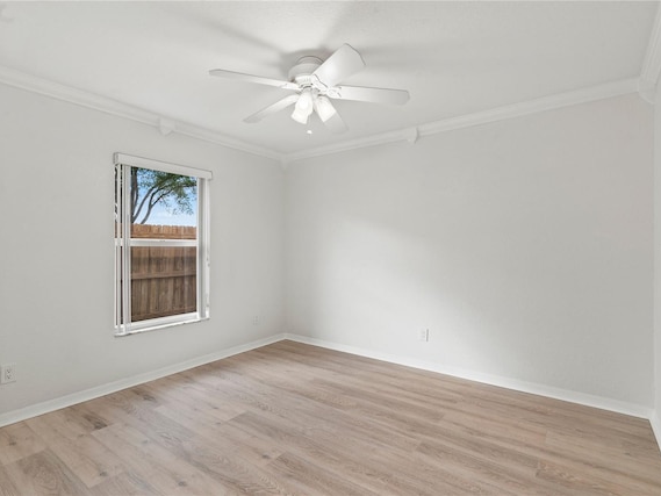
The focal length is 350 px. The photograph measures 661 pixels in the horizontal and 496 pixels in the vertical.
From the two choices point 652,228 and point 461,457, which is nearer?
point 461,457

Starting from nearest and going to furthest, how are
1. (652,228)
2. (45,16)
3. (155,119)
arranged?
1. (45,16)
2. (652,228)
3. (155,119)

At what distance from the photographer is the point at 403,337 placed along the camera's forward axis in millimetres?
3656

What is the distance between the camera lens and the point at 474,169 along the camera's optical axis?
3215mm

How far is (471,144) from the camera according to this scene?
127 inches

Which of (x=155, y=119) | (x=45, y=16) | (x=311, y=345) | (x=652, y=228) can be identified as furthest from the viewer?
(x=311, y=345)

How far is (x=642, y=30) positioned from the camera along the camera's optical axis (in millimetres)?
1915

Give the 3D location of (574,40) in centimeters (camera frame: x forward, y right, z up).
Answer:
(201, 142, 121)

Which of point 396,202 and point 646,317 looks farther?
point 396,202

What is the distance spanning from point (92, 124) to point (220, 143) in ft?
4.03

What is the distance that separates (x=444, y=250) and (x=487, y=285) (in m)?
0.50

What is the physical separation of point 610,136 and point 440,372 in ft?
7.96

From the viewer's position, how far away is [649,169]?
246 centimetres

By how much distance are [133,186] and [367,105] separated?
2224 mm

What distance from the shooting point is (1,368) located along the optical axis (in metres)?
2.41

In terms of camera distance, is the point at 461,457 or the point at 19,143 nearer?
the point at 461,457

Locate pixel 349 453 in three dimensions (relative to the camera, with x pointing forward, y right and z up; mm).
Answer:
(2099, 113, -1241)

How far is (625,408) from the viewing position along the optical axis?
2558mm

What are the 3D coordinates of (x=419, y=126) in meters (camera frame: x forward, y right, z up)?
(3.47, 0.90, 1.22)

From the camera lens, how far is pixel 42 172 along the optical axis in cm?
260

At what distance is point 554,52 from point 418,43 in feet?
2.86

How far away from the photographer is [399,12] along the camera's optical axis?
1.78 meters

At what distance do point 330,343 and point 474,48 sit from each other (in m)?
3.31
